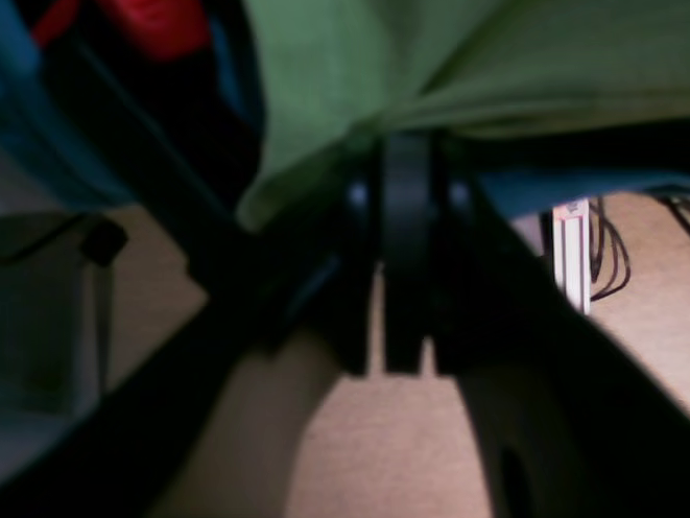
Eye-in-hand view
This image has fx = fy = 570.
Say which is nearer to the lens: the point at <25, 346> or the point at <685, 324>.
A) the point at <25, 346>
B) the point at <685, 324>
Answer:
A) the point at <25, 346>
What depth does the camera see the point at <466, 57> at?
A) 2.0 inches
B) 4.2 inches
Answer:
B) 4.2 inches
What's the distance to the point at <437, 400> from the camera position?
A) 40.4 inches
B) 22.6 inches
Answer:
A) 40.4 inches
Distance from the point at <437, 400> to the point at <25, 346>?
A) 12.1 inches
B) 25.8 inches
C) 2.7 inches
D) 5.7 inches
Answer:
B) 25.8 inches
